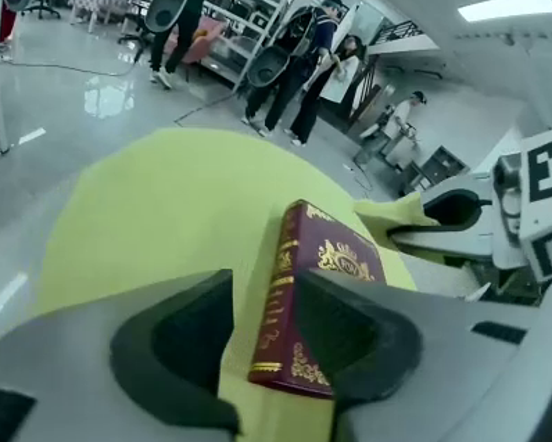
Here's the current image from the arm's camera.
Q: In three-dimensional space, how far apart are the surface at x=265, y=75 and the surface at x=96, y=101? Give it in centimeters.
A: 152.9 cm
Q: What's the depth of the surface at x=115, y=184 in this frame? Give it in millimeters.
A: 183 mm
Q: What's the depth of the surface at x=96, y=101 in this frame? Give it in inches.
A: 42.8 in
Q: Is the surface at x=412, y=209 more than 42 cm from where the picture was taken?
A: No
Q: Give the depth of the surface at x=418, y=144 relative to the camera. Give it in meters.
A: 3.848 m
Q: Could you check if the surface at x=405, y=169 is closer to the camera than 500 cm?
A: Yes
